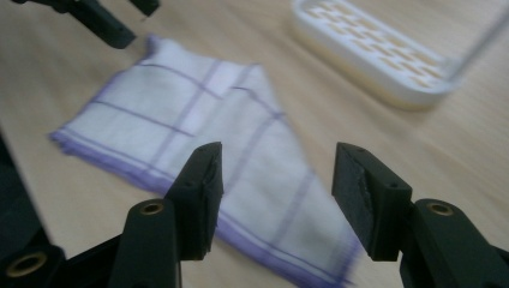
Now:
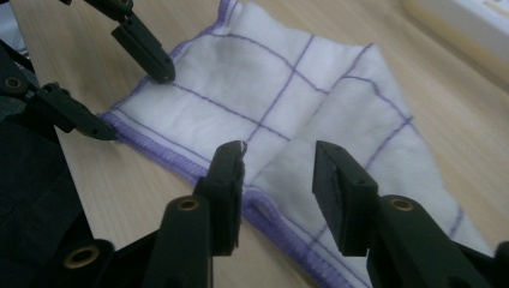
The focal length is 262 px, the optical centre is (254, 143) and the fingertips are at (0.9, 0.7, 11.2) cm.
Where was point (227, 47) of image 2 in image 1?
[151, 74]
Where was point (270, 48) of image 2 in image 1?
[182, 72]
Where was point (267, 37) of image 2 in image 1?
[179, 65]
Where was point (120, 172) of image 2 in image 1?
[70, 178]
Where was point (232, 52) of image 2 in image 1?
[155, 77]
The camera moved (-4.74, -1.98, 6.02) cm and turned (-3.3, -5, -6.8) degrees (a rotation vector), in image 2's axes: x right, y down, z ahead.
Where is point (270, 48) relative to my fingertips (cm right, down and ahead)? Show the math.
Same point in image 1: (182, 72)
Lens distortion: small
Corrected for the turn = (182, 72) rotated by (3.3, 5, 6.8) degrees = (215, 50)
Parallax in x = 215 - 270 = -55 px
Pixels from centre = 215 - 254 = -39 px
Depth = (focal length * move right - pixels from centre * move ahead) / parallax = (262 * (-4.74) - (-39) * 6.02) / (-55) = (-1241.88 - (-234.78)) / (-55) = -1007.1 / (-55) = 18.3 cm
Right of the camera = (x - centre x) * depth / focal length = (270 - 254) * 18.3 / 262 = 1.1 cm
Down from the camera = (y - centre y) * depth / focal length = (48 - 143) * 18.3 / 262 = -6.6 cm
Offset = (right, down, depth) - fingertips = (1.1, -6.6, 18.3) - (0.9, 0.7, 11.2) = (0.2, -7.3, 7.1) cm
Between the fingers? no
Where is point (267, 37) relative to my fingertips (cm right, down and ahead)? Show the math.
Same point in image 1: (179, 65)
Lens distortion: small
Corrected for the turn = (179, 65) rotated by (3.3, 5, 6.8) degrees = (212, 43)
Parallax in x = 212 - 267 = -55 px
Pixels from centre = 212 - 254 = -42 px
Depth = (focal length * move right - pixels from centre * move ahead) / parallax = (262 * (-4.74) - (-42) * 6.02) / (-55) = (-1241.88 - (-252.84)) / (-55) = -989.04 / (-55) = 18.0 cm
Right of the camera = (x - centre x) * depth / focal length = (267 - 254) * 18.0 / 262 = 0.9 cm
Down from the camera = (y - centre y) * depth / focal length = (37 - 143) * 18.0 / 262 = -7.3 cm
Offset = (right, down, depth) - fingertips = (0.9, -7.3, 18.0) - (0.9, 0.7, 11.2) = (0.0, -8.0, 6.8) cm
Between the fingers? no
